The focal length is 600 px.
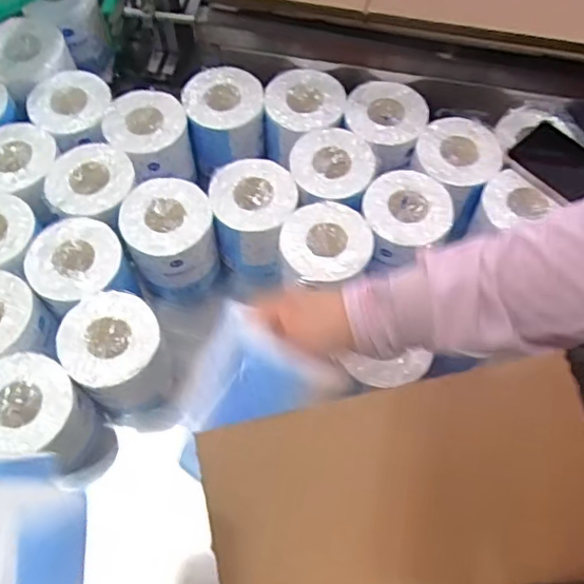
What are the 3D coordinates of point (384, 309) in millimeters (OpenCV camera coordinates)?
(65, 12, 425)

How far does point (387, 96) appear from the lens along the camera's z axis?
73.3 centimetres

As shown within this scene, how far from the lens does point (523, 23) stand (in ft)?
2.14

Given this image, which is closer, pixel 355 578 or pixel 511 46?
pixel 355 578

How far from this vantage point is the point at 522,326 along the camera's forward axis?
0.40m

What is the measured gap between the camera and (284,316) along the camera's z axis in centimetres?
46.6

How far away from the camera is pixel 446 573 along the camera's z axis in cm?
28.2

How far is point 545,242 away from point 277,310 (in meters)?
0.20

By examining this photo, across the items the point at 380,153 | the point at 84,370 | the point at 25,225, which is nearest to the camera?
the point at 84,370

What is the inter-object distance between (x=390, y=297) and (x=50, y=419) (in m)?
0.33

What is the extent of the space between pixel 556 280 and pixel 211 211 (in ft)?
1.26

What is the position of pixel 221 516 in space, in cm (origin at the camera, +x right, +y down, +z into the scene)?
(-3.5, 11.1, 29.6)

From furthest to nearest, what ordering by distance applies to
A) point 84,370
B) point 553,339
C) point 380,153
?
1. point 380,153
2. point 84,370
3. point 553,339

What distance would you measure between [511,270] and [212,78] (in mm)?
490

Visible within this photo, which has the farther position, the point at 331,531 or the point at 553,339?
the point at 553,339

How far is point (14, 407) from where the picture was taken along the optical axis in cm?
54.8

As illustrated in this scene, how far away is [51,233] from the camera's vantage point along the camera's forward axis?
2.087 feet

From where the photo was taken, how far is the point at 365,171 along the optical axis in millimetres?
676

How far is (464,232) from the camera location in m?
0.73

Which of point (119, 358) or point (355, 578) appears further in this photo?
point (119, 358)

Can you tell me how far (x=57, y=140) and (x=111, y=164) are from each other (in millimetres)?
88

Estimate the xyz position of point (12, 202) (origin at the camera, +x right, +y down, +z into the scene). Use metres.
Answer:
(-0.304, -0.097, 0.651)

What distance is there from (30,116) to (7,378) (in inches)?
13.00
